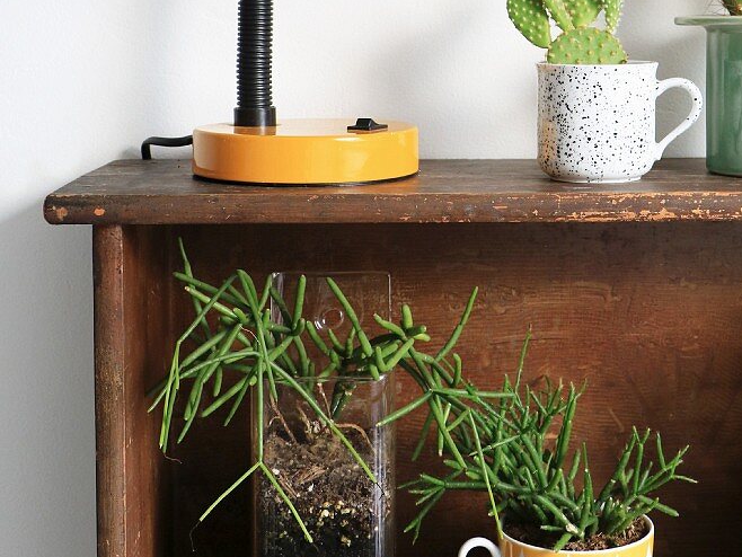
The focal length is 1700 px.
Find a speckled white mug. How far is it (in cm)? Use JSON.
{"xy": [603, 121], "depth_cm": 113.2}
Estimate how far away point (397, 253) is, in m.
1.25
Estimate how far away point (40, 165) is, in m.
1.26
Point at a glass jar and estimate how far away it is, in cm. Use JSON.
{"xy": [327, 496], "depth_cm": 110.4}
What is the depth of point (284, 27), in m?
1.27
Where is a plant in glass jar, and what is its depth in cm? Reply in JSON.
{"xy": [305, 440], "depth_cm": 111.1}
